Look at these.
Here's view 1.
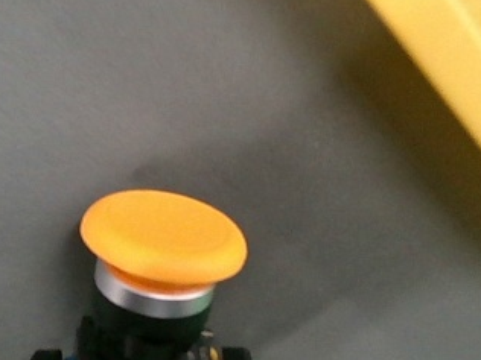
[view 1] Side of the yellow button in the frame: left.
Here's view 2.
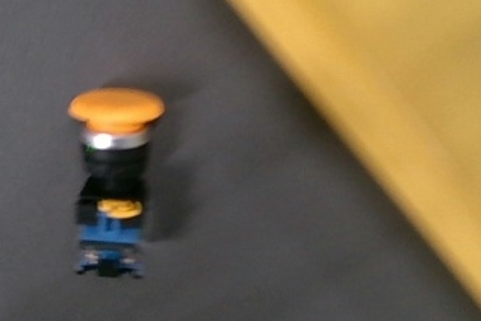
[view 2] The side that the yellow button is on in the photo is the left.
